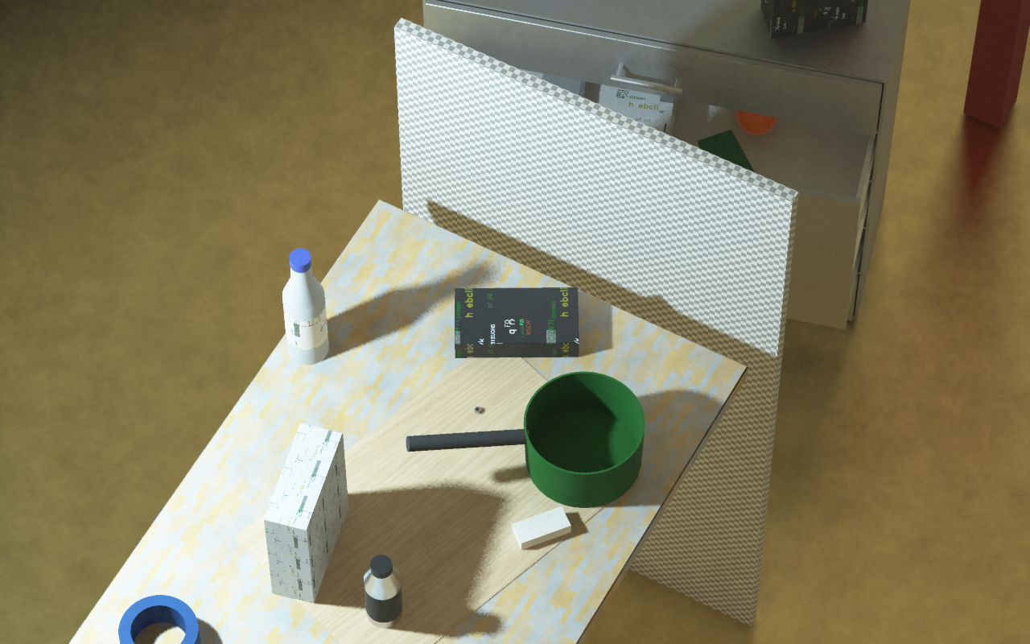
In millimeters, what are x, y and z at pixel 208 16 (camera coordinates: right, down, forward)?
(-561, -559, 6964)

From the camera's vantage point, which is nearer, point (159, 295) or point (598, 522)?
point (598, 522)

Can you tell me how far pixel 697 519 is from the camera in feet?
19.933

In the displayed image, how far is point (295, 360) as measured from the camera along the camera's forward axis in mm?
5483

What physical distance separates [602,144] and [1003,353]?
4.611ft

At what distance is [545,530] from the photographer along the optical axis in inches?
208.95

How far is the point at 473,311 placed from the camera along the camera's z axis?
5488 mm

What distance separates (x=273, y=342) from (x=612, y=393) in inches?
51.74

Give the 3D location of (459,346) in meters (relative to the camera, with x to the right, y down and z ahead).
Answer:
(-0.080, 0.035, 5.463)

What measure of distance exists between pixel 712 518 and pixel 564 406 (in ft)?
2.294

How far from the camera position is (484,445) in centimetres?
529.4

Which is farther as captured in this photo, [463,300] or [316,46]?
[316,46]

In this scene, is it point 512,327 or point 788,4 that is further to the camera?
point 788,4

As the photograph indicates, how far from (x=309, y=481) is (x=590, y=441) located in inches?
18.47

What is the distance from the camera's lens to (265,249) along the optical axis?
667.7cm

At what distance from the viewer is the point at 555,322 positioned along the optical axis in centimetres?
547.7

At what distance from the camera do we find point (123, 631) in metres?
5.189
